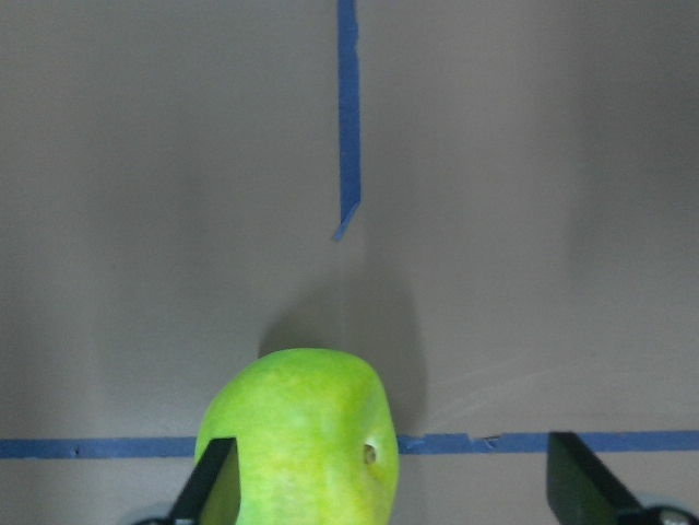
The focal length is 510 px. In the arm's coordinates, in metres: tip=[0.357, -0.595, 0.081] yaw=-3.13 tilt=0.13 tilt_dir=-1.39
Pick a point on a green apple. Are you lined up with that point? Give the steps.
Green apple: at (307, 415)
Where the gripper would land: (384, 406)
Offset right in the picture ≈ -0.028 m
Offset up in the picture ≈ 0.004 m
Picture right, in the arm's axes = (cos(yaw), sin(yaw)) = (cos(-3.13), sin(-3.13)) = (-1.000, -0.012)
Picture up, in the arm's axes = (-sin(yaw), cos(yaw)) = (0.012, -1.000)
Move = offset right · picture right + offset up · picture up = -0.028 · (-1.000, -0.012) + 0.004 · (0.012, -1.000) = (0.028, -0.004) m
New position = tip + move = (0.357, -0.595) + (0.028, -0.004) = (0.385, -0.599) m
Distance to move = √(0.028² + (-0.004)²) = 0.028 m
Lined up (within 0.02 m)? 0.028 ≥ 0.02, so no
